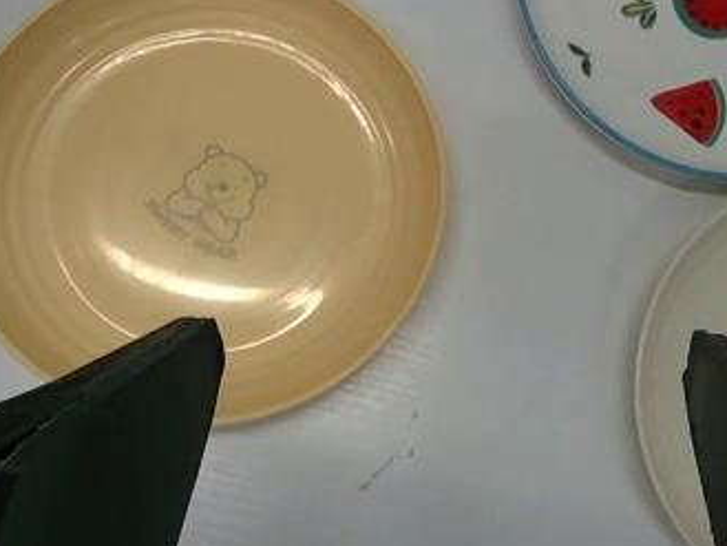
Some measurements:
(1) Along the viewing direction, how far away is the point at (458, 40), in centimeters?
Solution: 40.4 centimeters
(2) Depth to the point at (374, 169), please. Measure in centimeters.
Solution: 38.5 centimeters
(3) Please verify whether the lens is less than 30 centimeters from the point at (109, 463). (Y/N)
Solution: Y
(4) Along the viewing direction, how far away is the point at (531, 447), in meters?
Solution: 0.376 meters
